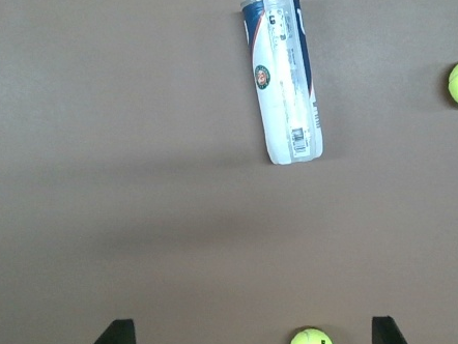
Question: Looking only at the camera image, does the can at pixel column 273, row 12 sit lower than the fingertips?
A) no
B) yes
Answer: A

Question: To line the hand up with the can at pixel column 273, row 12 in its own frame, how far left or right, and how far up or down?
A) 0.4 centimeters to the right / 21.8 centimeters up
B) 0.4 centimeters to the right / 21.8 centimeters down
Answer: A

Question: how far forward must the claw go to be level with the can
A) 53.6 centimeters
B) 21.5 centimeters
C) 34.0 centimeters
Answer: C

